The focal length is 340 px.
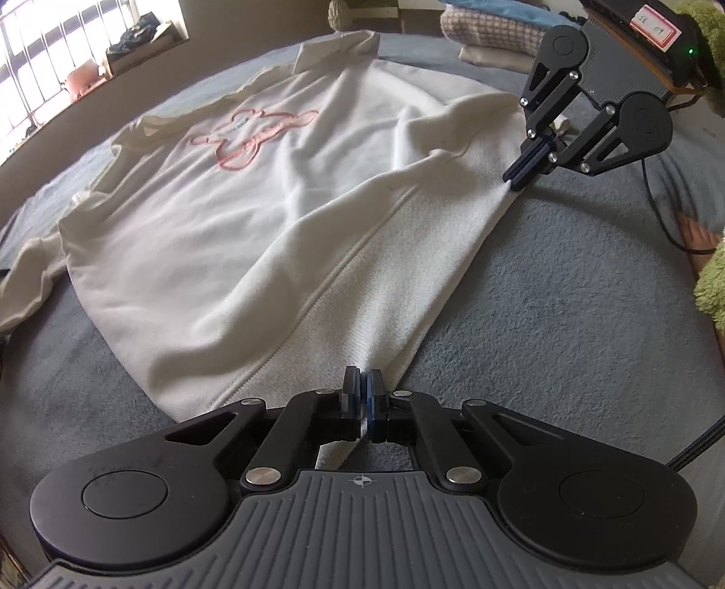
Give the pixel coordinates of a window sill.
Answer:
(95, 88)

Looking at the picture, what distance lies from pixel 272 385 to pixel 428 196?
0.163 metres

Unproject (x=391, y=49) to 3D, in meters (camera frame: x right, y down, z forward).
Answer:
(0.057, -0.528, 0.577)

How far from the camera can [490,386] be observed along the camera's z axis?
0.152 m

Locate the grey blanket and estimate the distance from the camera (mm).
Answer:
(543, 316), 172 mm

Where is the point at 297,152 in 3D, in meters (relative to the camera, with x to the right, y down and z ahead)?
(-0.063, -0.133, 0.287)

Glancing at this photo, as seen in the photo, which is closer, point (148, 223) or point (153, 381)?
point (153, 381)

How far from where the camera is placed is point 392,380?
15.9 centimetres

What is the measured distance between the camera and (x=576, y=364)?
152 mm

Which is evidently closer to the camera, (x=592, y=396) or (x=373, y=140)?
(x=592, y=396)

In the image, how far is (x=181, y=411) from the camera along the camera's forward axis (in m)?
0.146

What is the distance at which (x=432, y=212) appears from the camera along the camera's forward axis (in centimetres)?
22.1

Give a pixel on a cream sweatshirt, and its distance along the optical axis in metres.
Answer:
(236,236), 0.226 metres

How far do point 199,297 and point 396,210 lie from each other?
5.56 inches

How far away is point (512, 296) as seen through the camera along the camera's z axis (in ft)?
0.600

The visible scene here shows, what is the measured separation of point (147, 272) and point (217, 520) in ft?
0.742

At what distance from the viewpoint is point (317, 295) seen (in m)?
0.183

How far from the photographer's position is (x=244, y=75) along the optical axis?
0.578 metres

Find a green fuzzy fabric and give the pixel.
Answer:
(712, 286)

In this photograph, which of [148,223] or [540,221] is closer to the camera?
[540,221]

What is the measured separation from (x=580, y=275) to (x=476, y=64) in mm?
492
